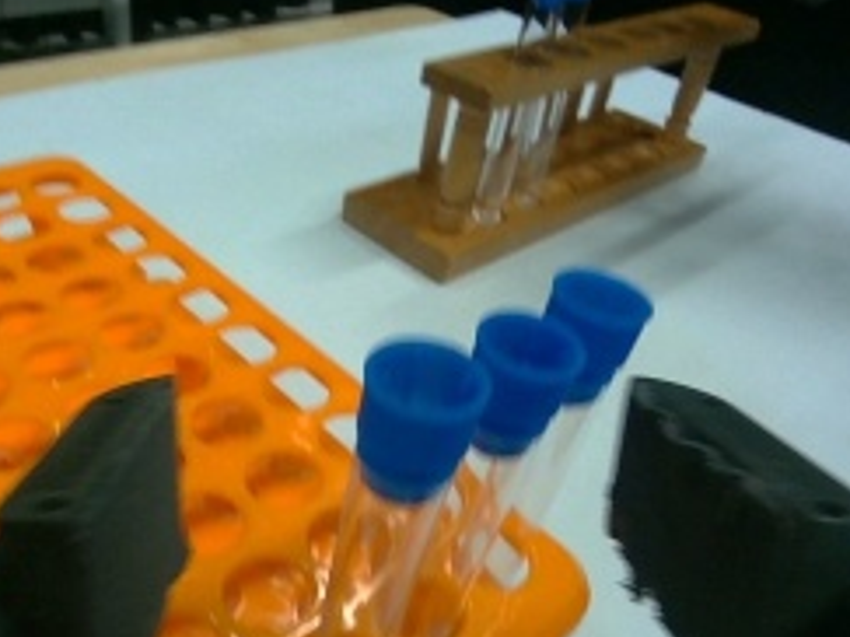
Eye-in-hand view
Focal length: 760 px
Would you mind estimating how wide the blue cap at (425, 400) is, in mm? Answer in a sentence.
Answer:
A grasp on the blue cap at (425, 400) requires a jaw opening of about 14 mm.
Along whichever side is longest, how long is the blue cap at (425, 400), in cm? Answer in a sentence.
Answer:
The estimated length of the blue cap at (425, 400) is 2.2 cm.
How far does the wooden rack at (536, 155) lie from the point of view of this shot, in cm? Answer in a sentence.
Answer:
The wooden rack at (536, 155) has a depth from the camera of 35.6 cm.
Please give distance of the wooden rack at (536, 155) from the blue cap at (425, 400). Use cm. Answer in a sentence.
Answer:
distance from the wooden rack at (536, 155) to the blue cap at (425, 400) is roughly 29.5 cm
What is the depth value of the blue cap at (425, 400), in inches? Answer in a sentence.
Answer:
The blue cap at (425, 400) appears at a camera distance of 3.9 in.
